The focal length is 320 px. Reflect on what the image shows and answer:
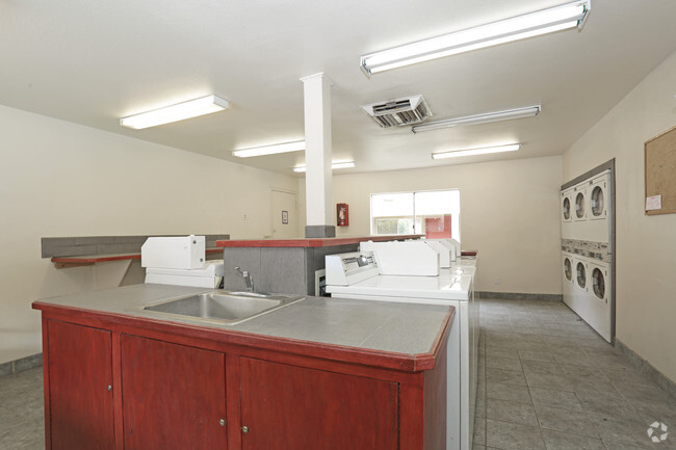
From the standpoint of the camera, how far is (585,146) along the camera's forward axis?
14.9ft

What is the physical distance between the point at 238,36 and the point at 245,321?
190 cm

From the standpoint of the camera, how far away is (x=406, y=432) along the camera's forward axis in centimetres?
102

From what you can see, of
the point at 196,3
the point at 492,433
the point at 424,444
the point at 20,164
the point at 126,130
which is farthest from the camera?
the point at 126,130

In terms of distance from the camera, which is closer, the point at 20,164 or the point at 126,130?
the point at 20,164

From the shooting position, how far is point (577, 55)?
96.4 inches

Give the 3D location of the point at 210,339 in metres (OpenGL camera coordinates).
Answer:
(-0.53, -0.48, -1.33)

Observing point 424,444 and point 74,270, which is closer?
point 424,444

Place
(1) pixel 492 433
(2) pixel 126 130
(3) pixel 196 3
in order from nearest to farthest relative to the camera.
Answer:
(3) pixel 196 3, (1) pixel 492 433, (2) pixel 126 130

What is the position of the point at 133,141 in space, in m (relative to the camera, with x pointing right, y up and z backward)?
(-2.79, 1.14, -4.34)

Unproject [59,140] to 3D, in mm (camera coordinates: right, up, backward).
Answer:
(-3139, 950, -3586)

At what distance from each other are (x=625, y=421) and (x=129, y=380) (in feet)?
10.6

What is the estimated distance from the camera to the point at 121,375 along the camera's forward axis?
1572mm

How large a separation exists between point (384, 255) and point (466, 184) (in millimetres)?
4855

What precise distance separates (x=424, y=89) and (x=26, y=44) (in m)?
3.09

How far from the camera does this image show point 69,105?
3217 millimetres

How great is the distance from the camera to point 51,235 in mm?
3471

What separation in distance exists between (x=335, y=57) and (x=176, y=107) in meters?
1.82

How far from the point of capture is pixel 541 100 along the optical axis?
10.9 ft

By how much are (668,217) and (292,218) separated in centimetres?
644

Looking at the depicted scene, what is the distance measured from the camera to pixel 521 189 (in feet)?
20.0

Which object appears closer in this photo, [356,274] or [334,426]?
[334,426]

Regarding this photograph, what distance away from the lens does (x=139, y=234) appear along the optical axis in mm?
4352
